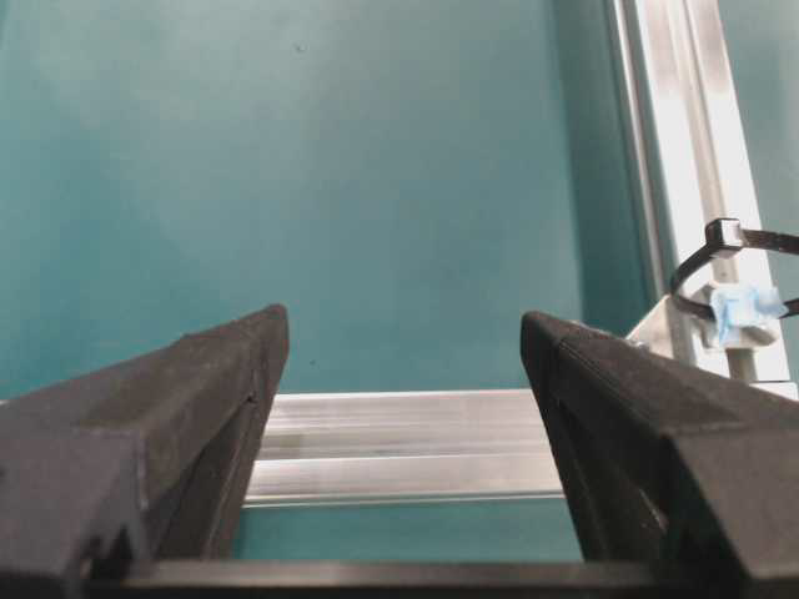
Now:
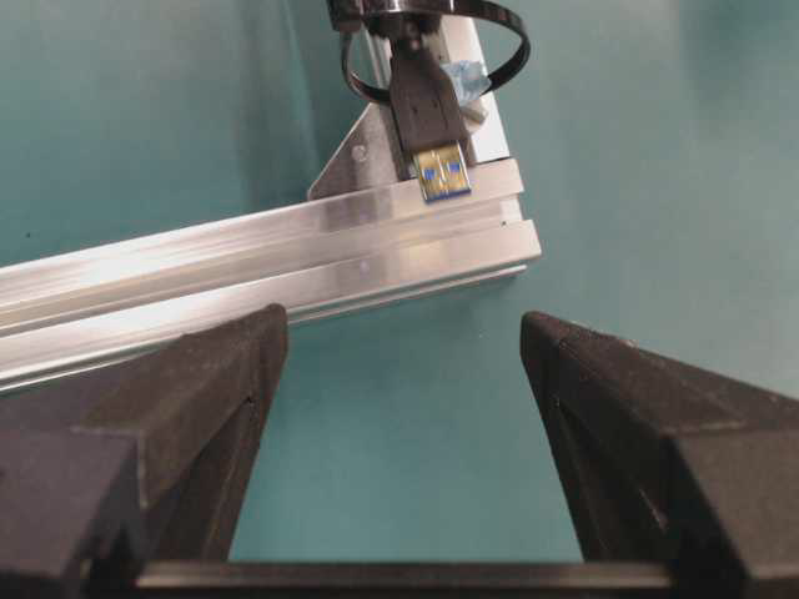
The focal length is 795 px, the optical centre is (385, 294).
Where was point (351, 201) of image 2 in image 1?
hidden
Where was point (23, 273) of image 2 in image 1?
[323, 401]
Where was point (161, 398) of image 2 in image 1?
on the gripper
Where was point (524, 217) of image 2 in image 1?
hidden
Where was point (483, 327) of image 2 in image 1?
hidden
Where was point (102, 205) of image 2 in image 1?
[382, 346]
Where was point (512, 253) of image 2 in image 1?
hidden
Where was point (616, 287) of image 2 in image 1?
out of view
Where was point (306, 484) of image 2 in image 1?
out of view
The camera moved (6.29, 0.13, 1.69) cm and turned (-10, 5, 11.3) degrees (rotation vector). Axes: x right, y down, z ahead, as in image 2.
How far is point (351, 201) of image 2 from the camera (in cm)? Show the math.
Match in image 1: hidden, so can't triangulate
Depth ≈ 22.4 cm
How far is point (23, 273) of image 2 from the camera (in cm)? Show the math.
Match in image 1: (323, 401)
Lens distortion: small
Without the rotation = (323, 401) rotated by (10, -5, -11.3) degrees = (262, 280)
Disparity in x = 262 − 23 = 239 px
Pixels from centre = 262 − 385 = -123 px
Depth = (focal length × move right − pixels from centre × move ahead) / disparity = (795 × 6.29 − (-123) × 1.69) / 239 = (5000.55 − (-207.87)) / 239 = 5208.42 / 239 = 21.8 cm
